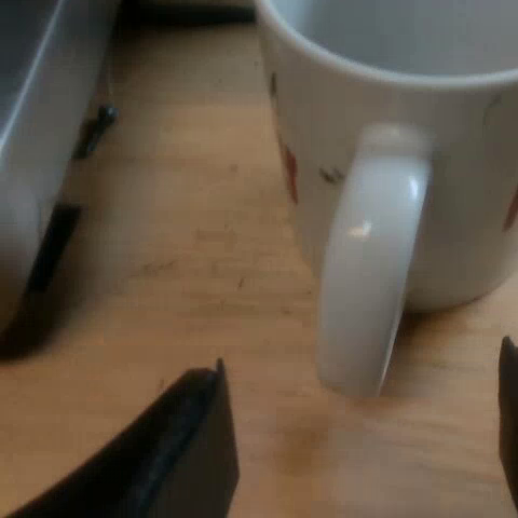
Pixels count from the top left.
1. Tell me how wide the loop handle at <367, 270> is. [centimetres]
Edge to edge, the loop handle at <367, 270> spans 1.7 centimetres.
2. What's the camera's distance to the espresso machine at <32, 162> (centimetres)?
Along the camera's viewing axis, the espresso machine at <32, 162> is 19.1 centimetres out.
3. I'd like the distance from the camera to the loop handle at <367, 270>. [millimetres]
From the viewpoint of this photo, the loop handle at <367, 270> is 127 millimetres away.
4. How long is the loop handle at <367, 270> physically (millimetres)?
The true length of the loop handle at <367, 270>, not its pixel size, is 60 millimetres.
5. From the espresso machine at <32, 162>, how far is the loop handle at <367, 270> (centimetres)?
The 3D distance between the espresso machine at <32, 162> and the loop handle at <367, 270> comes to 11.9 centimetres.
